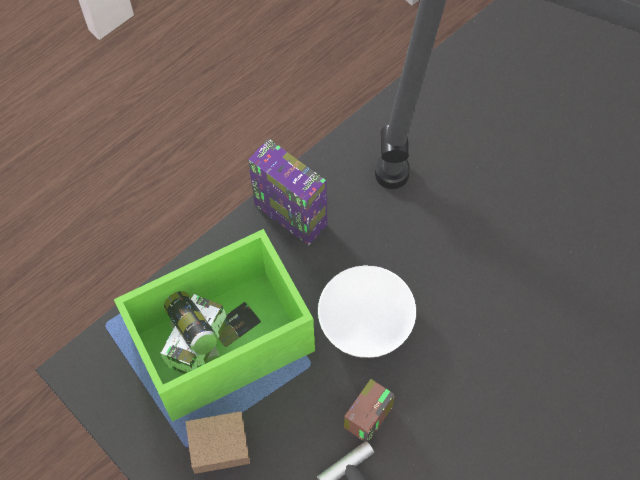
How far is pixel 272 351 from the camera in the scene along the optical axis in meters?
2.089

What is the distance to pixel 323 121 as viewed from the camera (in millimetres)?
3367

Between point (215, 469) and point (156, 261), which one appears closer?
point (215, 469)

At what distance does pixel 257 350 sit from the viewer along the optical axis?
2047 millimetres

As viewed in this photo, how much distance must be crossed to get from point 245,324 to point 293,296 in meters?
0.194

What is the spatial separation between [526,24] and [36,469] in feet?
5.371

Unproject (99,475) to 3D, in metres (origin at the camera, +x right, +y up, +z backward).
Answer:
(-0.562, -0.600, -2.933)

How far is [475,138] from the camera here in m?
2.397

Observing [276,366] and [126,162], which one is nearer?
[276,366]

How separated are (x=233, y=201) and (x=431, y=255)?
109.0 cm

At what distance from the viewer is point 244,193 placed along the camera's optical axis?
10.729ft

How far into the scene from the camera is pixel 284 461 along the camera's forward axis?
2.114 meters

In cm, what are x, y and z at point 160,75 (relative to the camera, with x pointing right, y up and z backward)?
(-47.7, 49.2, -344.3)

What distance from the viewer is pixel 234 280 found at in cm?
222.4

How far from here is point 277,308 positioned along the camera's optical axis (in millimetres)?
2237

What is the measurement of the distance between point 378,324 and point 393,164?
32.0 centimetres

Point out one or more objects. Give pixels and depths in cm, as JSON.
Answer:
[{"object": "can", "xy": [190, 323], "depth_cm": 206.4}, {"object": "card", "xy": [238, 324], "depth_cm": 222.3}]

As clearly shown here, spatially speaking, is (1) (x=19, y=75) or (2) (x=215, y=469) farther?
(1) (x=19, y=75)
